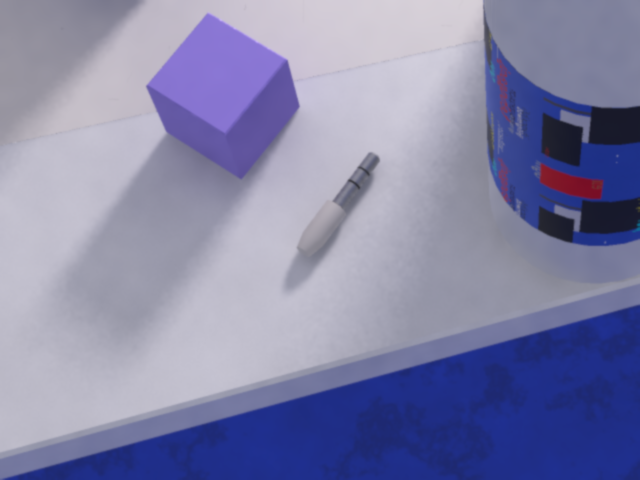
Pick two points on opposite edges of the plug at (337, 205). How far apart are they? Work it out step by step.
Real size ≈ 5.5 cm
Endpoints: (302, 252), (376, 154)
Size in pixels = √((376 - 302)² + (252 - 154)²) = 123 px
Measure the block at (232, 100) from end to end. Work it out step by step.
Real size ≈ 6.0 cm
Endpoints: (173, 53), (276, 135)
Size in pixels = √((276 - 173)² + (135 - 53)²) = 132 px
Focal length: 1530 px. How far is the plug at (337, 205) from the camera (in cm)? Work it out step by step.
Depth = focal length × real size / size in pixels = 1530 × 5.5 / 123 = 68.4 cm
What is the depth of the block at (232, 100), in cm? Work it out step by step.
Depth = focal length × real size / size in pixels = 1530 × 6.0 / 132 = 69.5 cm
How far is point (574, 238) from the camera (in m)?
0.604
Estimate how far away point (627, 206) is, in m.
0.573
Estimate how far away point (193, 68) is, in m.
0.656
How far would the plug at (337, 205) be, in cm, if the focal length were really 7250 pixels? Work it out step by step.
Depth = focal length × real size / size in pixels = 7250 × 5.5 / 123 = 324.2 cm
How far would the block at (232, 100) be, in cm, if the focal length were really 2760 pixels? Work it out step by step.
Depth = focal length × real size / size in pixels = 2760 × 6.0 / 132 = 125.5 cm
